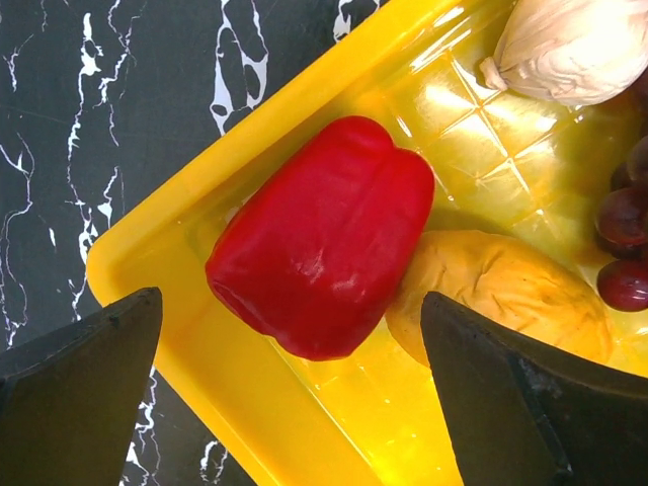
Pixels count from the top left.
* **proximity winner the yellow tray near x=179, y=213 vs pixel x=587, y=377:** pixel x=587, y=377
* **pixel x=507, y=325 depth from viewpoint:** 15 centimeters
* **pixel x=487, y=89 distance from viewpoint:** 18 centimeters
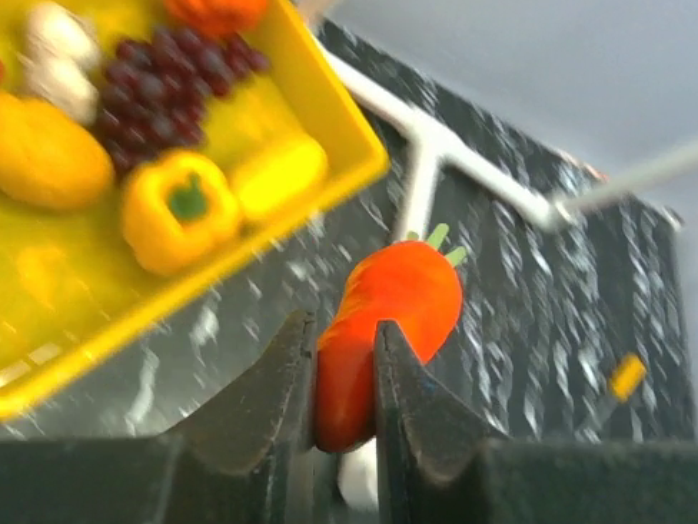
* **proximity winner pixel x=175, y=63 vs pixel x=333, y=295:** pixel x=175, y=63
* **pixel x=634, y=317 depth from viewpoint:** 84 centimeters
* **pixel x=215, y=188 distance from viewpoint:** 42 centimeters
